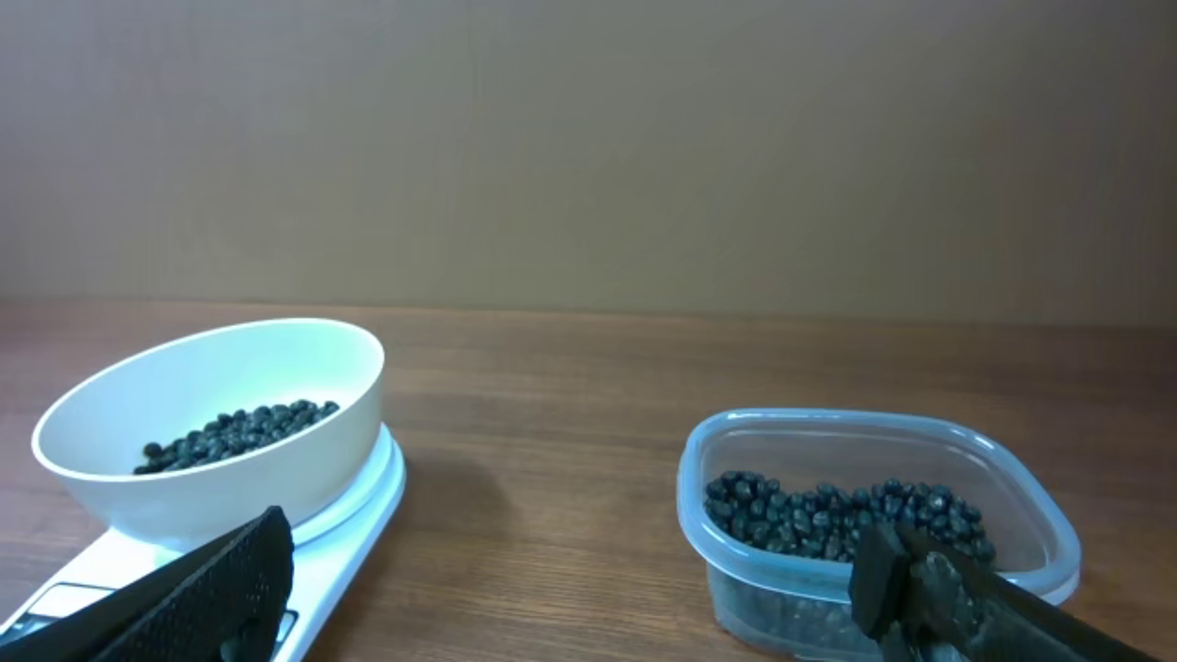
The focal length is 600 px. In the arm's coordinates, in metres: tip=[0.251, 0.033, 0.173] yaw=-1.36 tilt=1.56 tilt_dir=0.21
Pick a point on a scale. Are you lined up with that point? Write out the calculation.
Scale: at (337, 536)
Spot straight below the gripper: below the image
Offset right in the image ~ -0.143 m
Offset up in the image ~ 0.176 m
Image right, in the arm's axes = (cos(yaw), sin(yaw)) = (cos(-1.36), sin(-1.36)) = (0.209, -0.978)
Image up, in the arm's axes = (-sin(yaw), cos(yaw)) = (0.978, 0.209)
Move = offset right * image right + offset up * image up = -0.143 * (0.209, -0.978) + 0.176 * (0.978, 0.209) = (0.142, 0.177) m
New position = tip + move = (0.251, 0.033) + (0.142, 0.177) = (0.393, 0.210) m
Length of the move = sqrt(0.142**2 + 0.177**2) = 0.227 m
Lined up (within 0.02 m)? 0.227 >= 0.02, so no
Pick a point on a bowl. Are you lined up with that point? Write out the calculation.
Bowl: at (271, 361)
Spot straight below the gripper: below the image
Offset right in the image ~ -0.215 m
Offset up in the image ~ 0.278 m
Image right, in the arm's axes = (cos(yaw), sin(yaw)) = (cos(-1.36), sin(-1.36)) = (0.209, -0.978)
Image up, in the arm's axes = (-sin(yaw), cos(yaw)) = (0.978, 0.209)
Move = offset right * image right + offset up * image up = -0.215 * (0.209, -0.978) + 0.278 * (0.978, 0.209) = (0.227, 0.268) m
New position = tip + move = (0.251, 0.033) + (0.227, 0.268) = (0.478, 0.301) m
Length of the move = sqrt(0.227**2 + 0.268**2) = 0.351 m
Lined up (within 0.02 m)? 0.351 >= 0.02, so no
